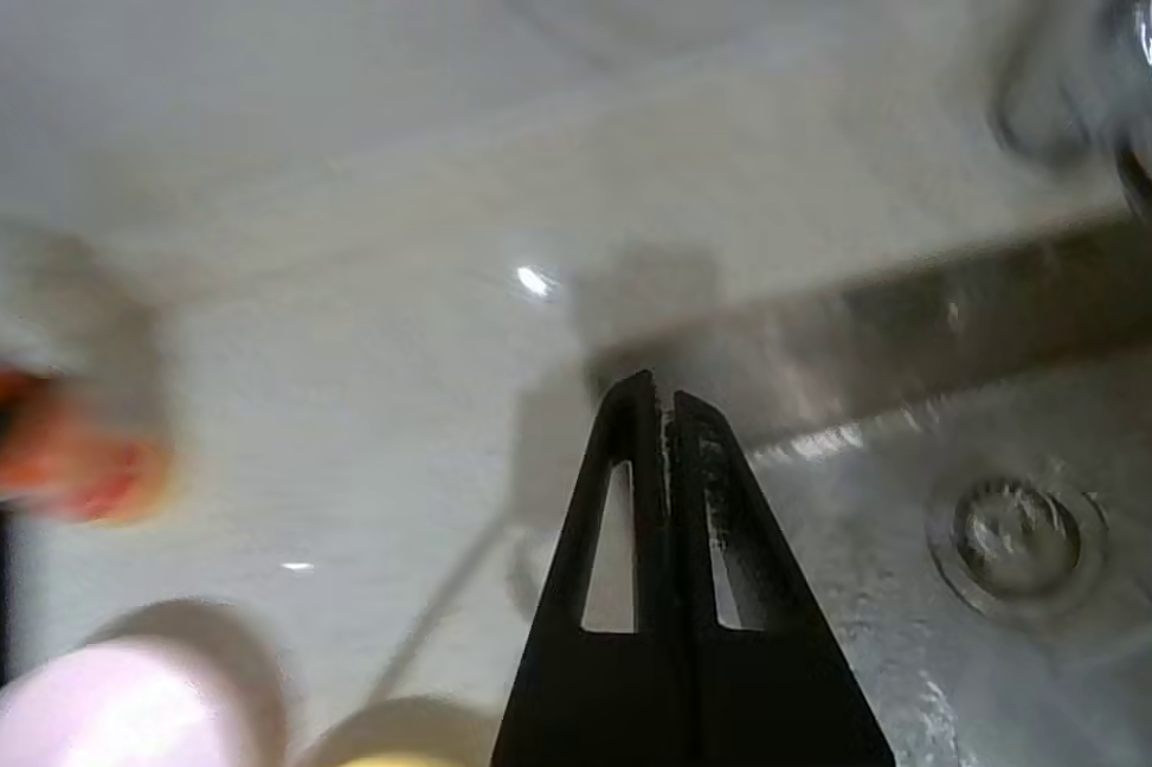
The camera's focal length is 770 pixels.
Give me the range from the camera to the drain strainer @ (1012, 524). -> 50.5 cm
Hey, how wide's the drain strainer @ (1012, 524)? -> 10.8 cm
